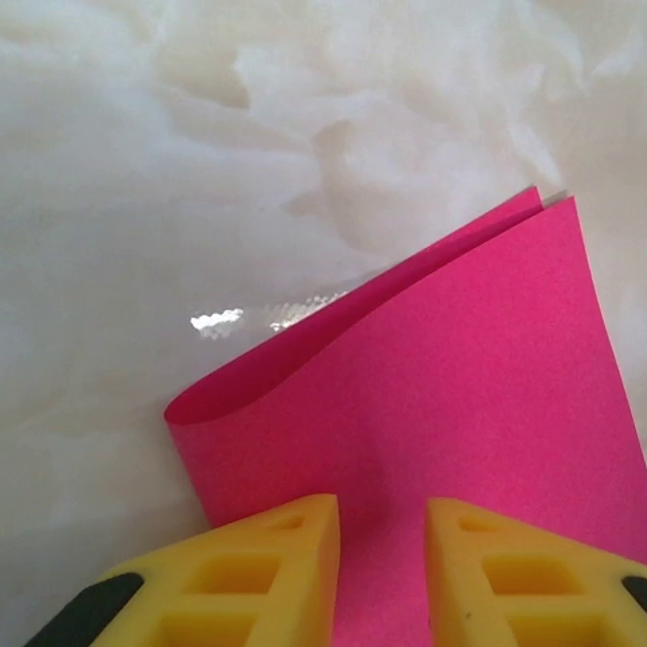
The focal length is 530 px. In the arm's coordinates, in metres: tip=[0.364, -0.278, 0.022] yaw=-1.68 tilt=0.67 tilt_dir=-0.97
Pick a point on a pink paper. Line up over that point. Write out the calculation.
Pink paper: pixel (460, 378)
Going straight down, the gripper lands at: (374, 516)
Error right in the image ≈ 0.018 m
Error up in the image ≈ 0.024 m
Image right, in the arm's axes = (cos(yaw), sin(yaw)) = (cos(-1.68), sin(-1.68)) = (-0.109, -0.994)
Image up, in the arm's axes = (-sin(yaw), cos(yaw)) = (0.994, -0.109)
Move = error right × image right + error up × image up = 0.018 × (-0.109, -0.994) + 0.024 × (0.994, -0.109) = (0.022, -0.021) m
New position = tip + move = (0.364, -0.278) + (0.022, -0.021) = (0.386, -0.299) m
Length of the move = √(0.022² + (-0.021)²) = 0.030 m
Lined up before moving (within 0.02 m)? 0.030 ≥ 0.02, so no
